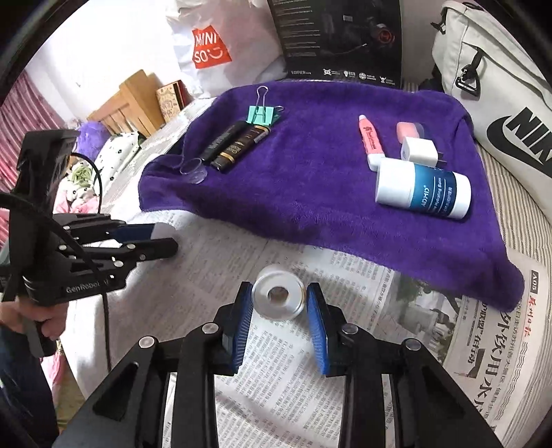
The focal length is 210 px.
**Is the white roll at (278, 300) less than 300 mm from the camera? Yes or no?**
Yes

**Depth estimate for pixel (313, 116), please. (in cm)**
23.4 cm

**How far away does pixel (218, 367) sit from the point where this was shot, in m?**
0.063 m

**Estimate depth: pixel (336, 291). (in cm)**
13.7 cm

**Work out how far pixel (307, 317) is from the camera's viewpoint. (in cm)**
13.2 cm

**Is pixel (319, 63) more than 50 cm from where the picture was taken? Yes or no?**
No

